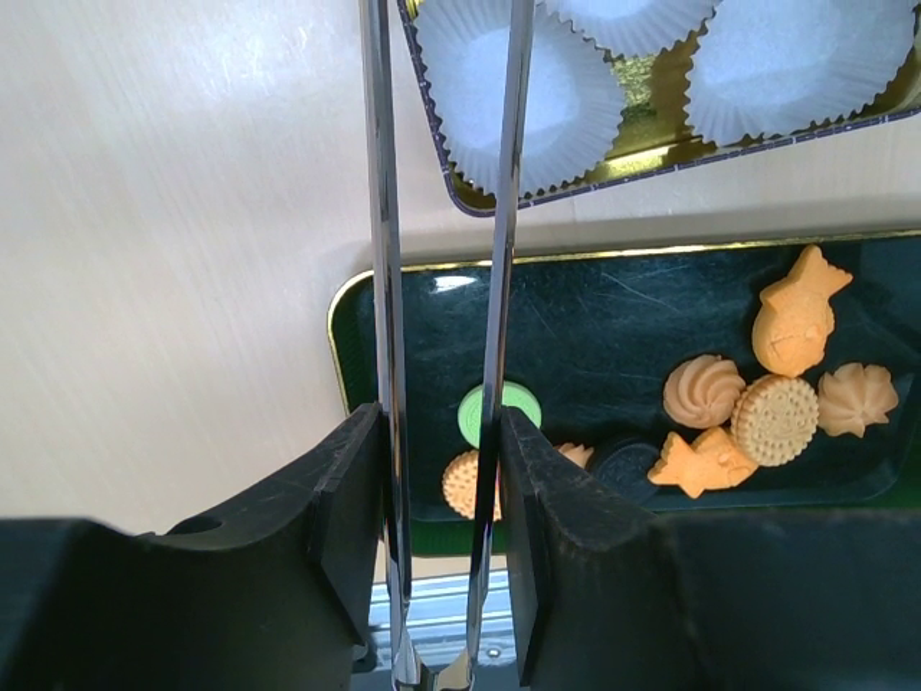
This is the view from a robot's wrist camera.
Query: Suppose a sheet of paper hides the photo's right half. Would most of the tan round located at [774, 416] be hidden?
[A] yes
[B] no
Result: [A] yes
Query: Which side should I shove the orange fish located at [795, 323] from, right or left, so it slides out of the frame across the more distant side edge?
[A] right
[B] left
Result: [A] right
